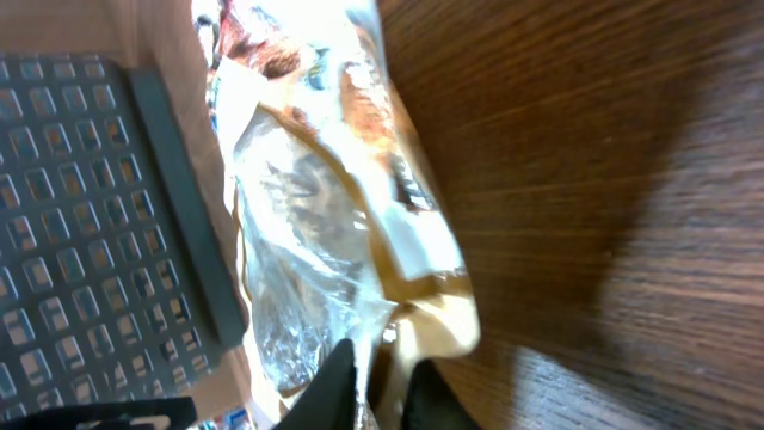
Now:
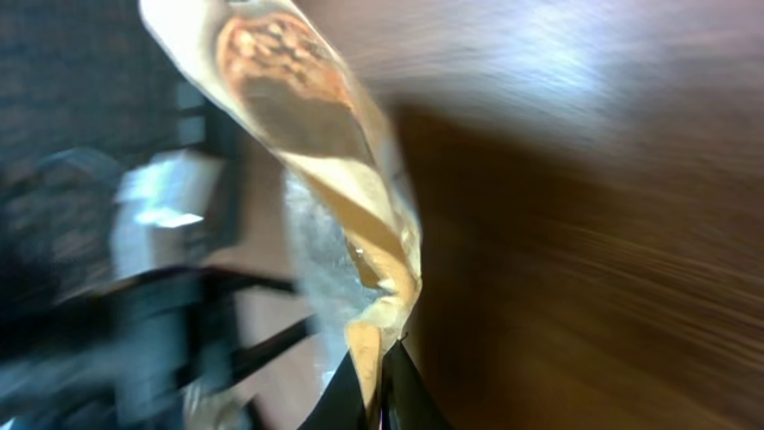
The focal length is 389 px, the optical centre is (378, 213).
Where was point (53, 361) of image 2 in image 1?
out of view
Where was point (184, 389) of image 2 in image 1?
out of view
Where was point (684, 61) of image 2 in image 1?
out of view
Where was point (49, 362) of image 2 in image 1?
out of view
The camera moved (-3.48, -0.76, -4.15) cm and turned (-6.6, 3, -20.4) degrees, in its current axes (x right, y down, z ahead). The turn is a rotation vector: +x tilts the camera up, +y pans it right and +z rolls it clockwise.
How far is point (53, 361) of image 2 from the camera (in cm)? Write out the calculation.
Same point in image 1: out of view, so can't triangulate
Depth ~ 17.8 cm
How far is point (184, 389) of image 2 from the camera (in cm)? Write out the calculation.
Same point in image 1: out of view, so can't triangulate
Depth ~ 17.9 cm
